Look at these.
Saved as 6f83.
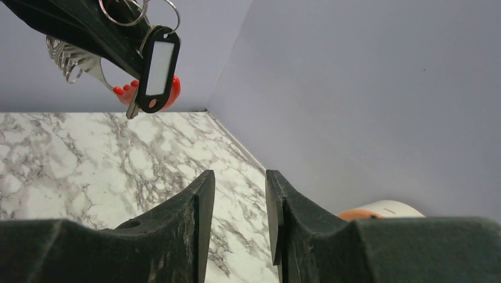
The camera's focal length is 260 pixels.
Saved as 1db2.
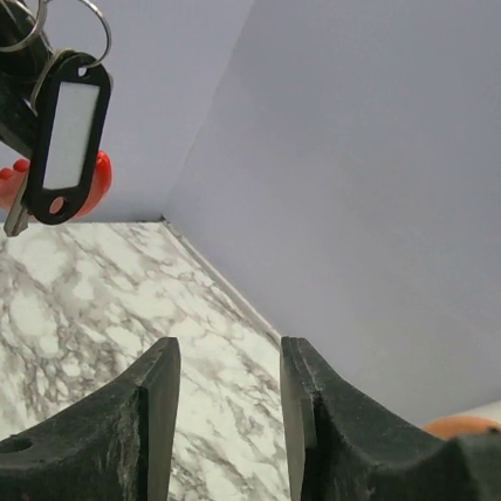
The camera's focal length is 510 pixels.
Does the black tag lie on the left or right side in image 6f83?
left

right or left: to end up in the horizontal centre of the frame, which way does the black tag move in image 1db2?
right

